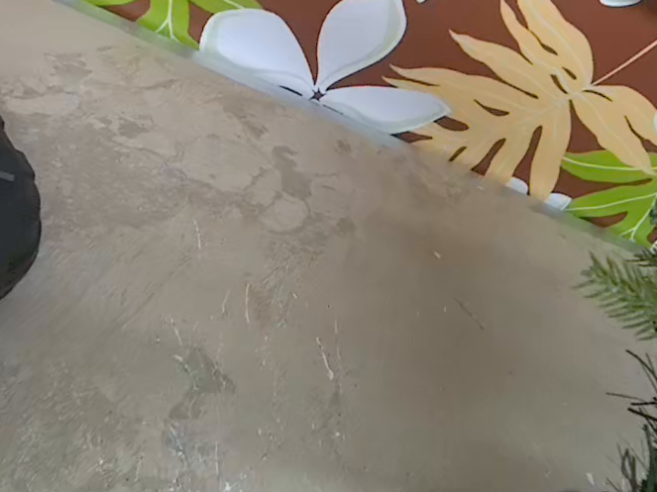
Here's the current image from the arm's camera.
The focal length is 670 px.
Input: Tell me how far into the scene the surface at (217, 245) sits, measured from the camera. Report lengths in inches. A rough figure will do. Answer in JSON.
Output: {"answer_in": 17}
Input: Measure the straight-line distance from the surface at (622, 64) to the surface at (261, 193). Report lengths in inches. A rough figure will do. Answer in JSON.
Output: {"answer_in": 13}
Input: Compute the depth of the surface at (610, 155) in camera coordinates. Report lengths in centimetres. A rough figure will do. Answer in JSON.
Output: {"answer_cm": 65}
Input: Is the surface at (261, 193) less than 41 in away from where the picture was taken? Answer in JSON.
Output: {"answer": true}
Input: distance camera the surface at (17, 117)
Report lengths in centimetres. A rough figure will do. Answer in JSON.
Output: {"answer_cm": 39}
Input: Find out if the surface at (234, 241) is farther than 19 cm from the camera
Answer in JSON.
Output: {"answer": true}
